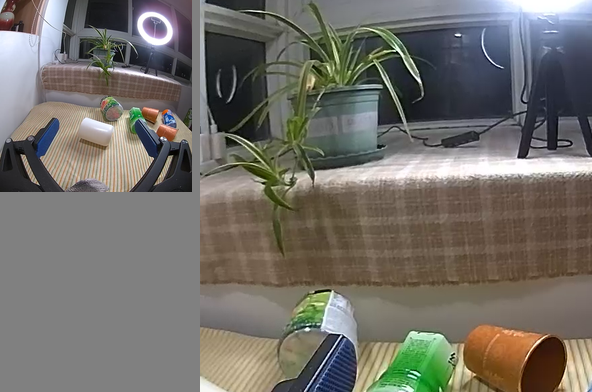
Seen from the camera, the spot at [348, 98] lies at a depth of 60.6 cm.
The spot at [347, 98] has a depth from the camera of 60.7 cm.
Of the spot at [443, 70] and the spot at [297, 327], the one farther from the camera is the spot at [443, 70].
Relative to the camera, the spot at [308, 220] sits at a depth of 51.7 cm.
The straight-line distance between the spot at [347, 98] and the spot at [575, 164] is 34.1 cm.
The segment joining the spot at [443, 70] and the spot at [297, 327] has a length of 100.4 cm.
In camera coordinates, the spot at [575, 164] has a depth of 46.8 cm.
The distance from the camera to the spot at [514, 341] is 35.0 cm.
